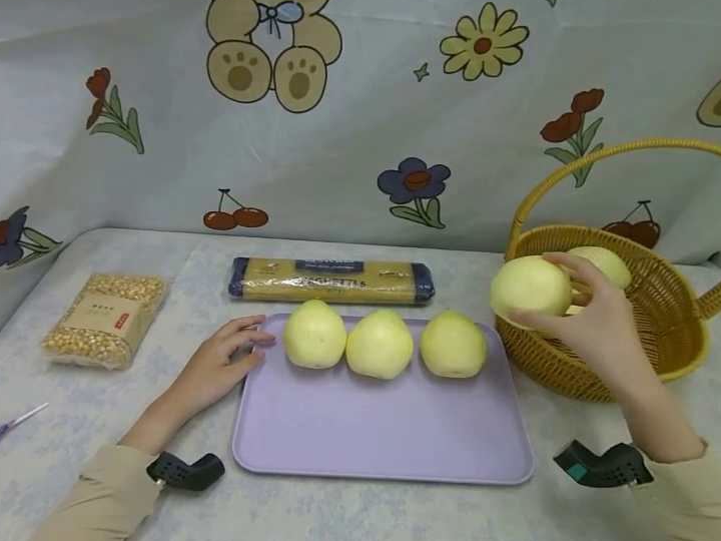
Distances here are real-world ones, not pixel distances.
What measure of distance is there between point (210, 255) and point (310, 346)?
0.274m

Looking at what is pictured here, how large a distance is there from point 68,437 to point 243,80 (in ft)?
1.603

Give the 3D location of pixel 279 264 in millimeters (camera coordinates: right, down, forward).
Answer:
(-111, -9, 642)

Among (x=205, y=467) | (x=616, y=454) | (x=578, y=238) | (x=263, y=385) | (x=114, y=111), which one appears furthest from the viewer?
(x=578, y=238)

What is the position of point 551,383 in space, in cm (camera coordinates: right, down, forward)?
(21.6, 14.2, 54.4)

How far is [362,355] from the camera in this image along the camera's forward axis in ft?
1.709

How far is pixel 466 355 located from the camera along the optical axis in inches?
20.41

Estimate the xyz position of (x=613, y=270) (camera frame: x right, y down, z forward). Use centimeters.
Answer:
(31.9, 0.0, 60.9)

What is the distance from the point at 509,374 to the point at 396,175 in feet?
1.037

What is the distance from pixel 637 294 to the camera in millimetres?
659

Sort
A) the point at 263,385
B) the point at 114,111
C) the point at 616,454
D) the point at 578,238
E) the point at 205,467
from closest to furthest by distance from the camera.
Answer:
1. the point at 616,454
2. the point at 205,467
3. the point at 263,385
4. the point at 114,111
5. the point at 578,238

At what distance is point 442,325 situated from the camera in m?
0.540

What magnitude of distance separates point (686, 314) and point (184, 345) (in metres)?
0.602

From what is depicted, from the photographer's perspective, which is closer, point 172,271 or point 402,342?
point 402,342

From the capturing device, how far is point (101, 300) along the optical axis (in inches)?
21.66

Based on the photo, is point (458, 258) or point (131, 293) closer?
point (131, 293)

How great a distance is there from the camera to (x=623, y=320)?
0.388 m

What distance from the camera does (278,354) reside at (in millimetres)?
557

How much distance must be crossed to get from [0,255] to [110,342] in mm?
176

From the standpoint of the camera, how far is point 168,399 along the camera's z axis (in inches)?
18.46

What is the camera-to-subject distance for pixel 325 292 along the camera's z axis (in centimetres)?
61.5

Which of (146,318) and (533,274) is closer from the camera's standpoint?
(533,274)

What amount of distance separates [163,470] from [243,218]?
1.350ft
